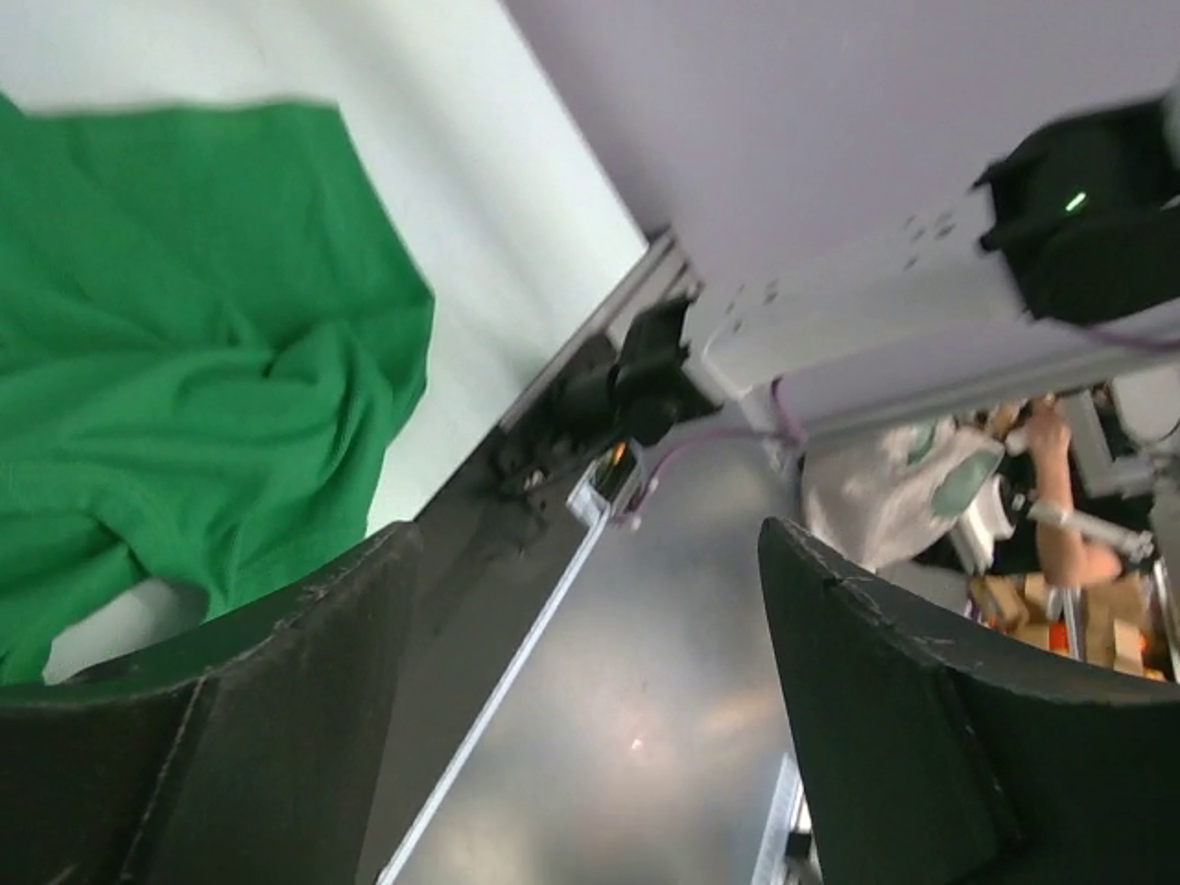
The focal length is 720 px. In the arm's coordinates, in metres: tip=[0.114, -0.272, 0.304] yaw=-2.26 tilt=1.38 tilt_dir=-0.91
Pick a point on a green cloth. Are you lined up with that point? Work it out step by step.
Green cloth: at (218, 305)
Where the gripper would land if it went straight down: (133, 653)
Offset right in the image ≈ -0.001 m
Offset up in the image ≈ 0.182 m
Image right, in the arm's axes = (cos(yaw), sin(yaw)) = (cos(-2.26), sin(-2.26)) = (-0.636, -0.772)
Image up, in the arm's axes = (-sin(yaw), cos(yaw)) = (0.772, -0.636)
Move = offset right × image right + offset up × image up = -0.001 × (-0.636, -0.772) + 0.182 × (0.772, -0.636) = (0.141, -0.115) m
New position = tip + move = (0.114, -0.272) + (0.141, -0.115) = (0.255, -0.387) m
Distance to move = √(0.141² + (-0.115)²) = 0.182 m
Lined up (within 0.02 m)? 0.182 ≥ 0.02, so no
